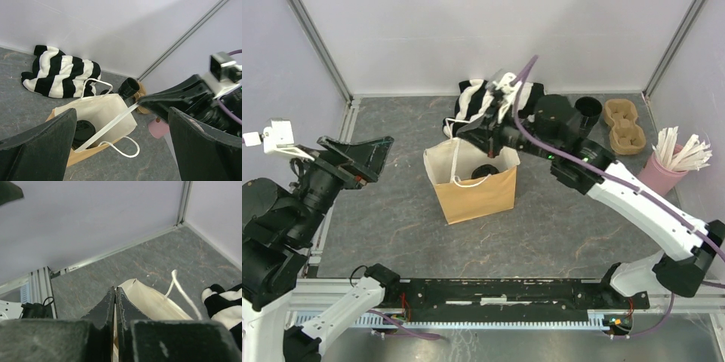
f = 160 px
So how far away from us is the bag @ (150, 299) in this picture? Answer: ~35.4 centimeters
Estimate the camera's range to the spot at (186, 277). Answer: ~63.7 centimeters
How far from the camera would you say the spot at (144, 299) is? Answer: ~36.6 centimeters
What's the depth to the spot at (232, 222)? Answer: ~62.1 centimeters
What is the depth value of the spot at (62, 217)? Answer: ~62.8 centimeters
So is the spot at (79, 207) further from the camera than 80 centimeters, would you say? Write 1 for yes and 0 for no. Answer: 0
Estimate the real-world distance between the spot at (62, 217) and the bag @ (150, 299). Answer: ~48.3 centimeters
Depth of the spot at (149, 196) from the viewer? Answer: ~71.5 centimeters
